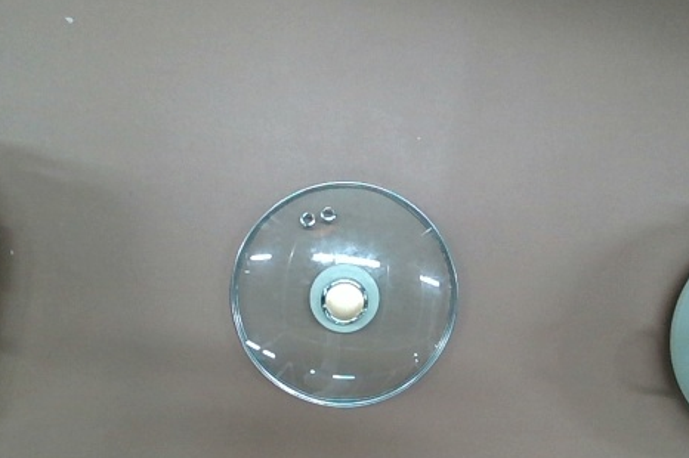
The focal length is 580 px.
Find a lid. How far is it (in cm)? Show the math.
Location: (342, 275)
Edge pixels: (231, 295), (456, 295)
Apparent size = 456 − 231 = 225 px
Real size ≈ 23.9 cm
Depth = focal length × real size ÷ apparent size = 580 × 23.9 ÷ 225 = 61.6 cm
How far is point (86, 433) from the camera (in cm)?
61.4
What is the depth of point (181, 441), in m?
0.619
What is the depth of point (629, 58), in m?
0.597
